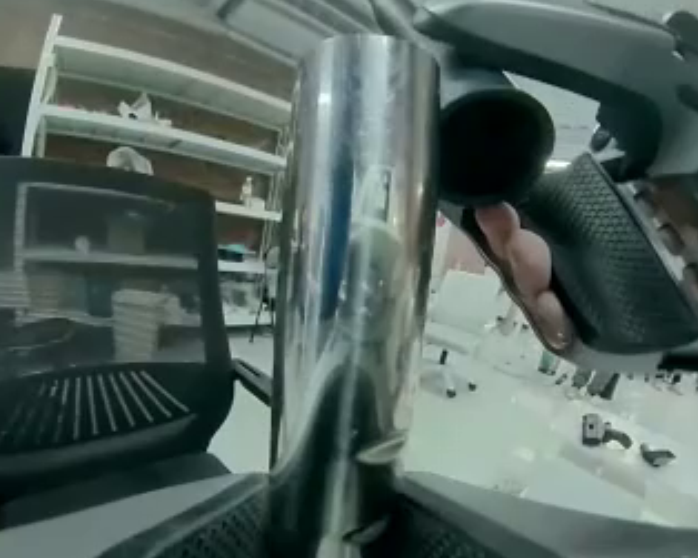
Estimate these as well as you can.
> Which is at a greater distance from the camera, pixel <263, 181> or pixel <125, 261>?
pixel <263, 181>
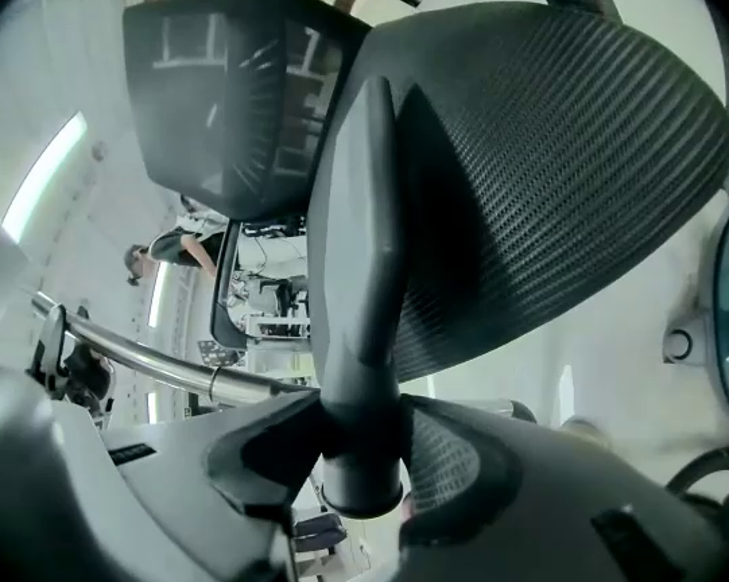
> Which is at a greater distance from the camera, pixel <283, 138> or pixel <287, 283>?
pixel <287, 283>
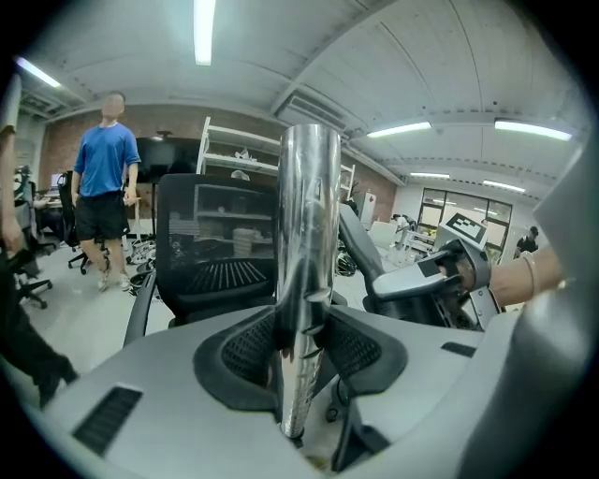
> Which is at a greater distance from the camera, pixel <401, 145> or pixel <204, 130>?
pixel <401, 145>
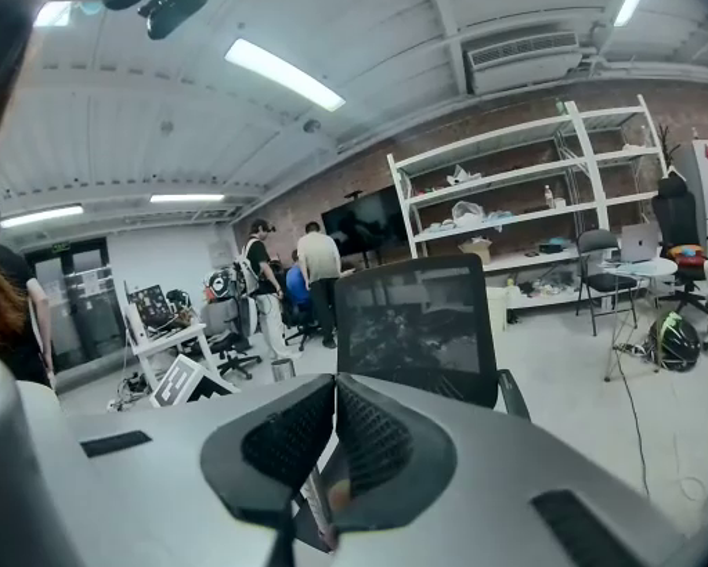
> Which is at a greater distance from the camera, pixel <415, 176> or the chair @ <414, 317>?
pixel <415, 176>
